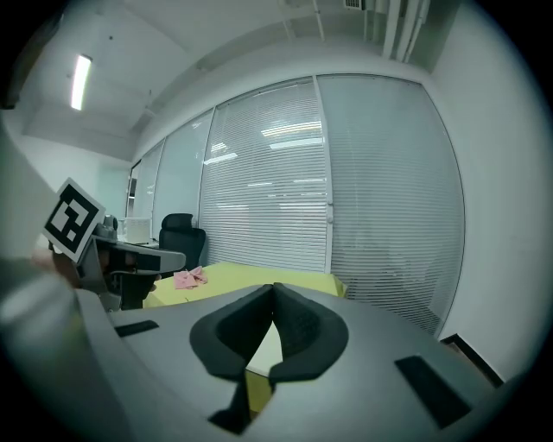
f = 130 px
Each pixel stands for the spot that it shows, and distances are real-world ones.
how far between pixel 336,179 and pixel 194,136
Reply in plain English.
My estimate is 153.1cm.
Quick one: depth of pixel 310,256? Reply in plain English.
Maybe 74.9cm.
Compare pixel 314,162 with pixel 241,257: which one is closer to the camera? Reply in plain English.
Pixel 314,162 is closer.
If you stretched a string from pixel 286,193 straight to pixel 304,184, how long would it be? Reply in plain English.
Somewhere around 12.9cm.
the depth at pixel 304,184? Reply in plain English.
Somewhere near 78.8cm.
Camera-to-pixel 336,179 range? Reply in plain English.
Depth: 73.9cm.
